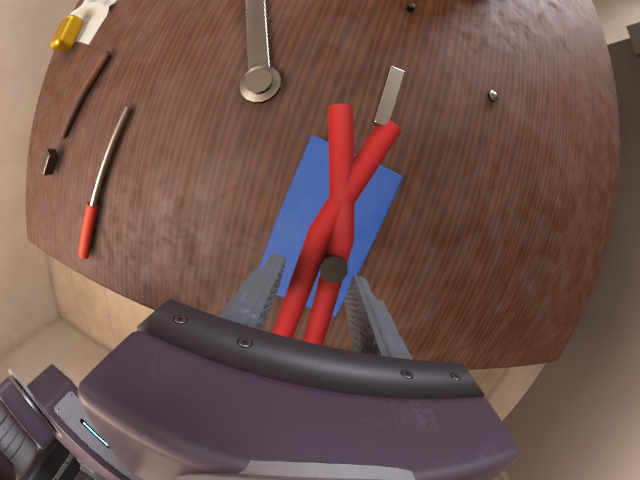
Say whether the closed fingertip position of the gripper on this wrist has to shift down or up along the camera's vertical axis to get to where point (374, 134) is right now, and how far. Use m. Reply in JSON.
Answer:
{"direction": "up", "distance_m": 0.102}

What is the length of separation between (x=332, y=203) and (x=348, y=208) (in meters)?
0.011

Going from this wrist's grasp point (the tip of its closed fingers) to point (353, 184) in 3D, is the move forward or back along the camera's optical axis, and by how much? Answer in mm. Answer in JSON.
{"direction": "back", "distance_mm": 26}

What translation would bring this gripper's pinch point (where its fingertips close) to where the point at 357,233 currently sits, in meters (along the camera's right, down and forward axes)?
(0.052, -0.039, 0.131)

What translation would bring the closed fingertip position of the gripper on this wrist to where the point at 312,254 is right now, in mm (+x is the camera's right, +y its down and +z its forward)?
(-2, -20, -14)

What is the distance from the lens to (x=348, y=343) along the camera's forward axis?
0.362 meters

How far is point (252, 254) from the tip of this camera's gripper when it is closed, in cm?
17.1

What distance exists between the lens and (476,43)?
0.246 meters

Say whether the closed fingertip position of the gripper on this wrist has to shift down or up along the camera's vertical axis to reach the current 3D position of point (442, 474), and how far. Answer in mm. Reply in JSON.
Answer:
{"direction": "down", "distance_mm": 20}

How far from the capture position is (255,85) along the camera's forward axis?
0.258 meters

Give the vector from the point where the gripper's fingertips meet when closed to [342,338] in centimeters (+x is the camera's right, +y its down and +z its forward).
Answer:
(3.8, 12.4, 17.6)

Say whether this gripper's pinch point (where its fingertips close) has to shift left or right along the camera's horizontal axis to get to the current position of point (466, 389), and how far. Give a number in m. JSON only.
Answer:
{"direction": "right", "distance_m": 0.052}

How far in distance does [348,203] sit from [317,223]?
2.5cm

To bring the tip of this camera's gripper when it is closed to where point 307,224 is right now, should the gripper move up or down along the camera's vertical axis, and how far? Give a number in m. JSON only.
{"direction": "up", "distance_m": 0.050}

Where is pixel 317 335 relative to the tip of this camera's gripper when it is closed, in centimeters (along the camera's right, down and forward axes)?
(0.1, 4.6, 0.1)

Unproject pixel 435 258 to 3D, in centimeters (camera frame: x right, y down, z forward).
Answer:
(16.9, 2.7, 32.9)

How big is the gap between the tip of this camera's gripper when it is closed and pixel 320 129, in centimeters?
20.2

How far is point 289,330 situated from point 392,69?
213 mm

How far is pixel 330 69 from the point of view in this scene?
269 millimetres

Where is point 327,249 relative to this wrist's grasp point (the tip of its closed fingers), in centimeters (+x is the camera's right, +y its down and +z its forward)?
(0.8, -2.4, -0.8)
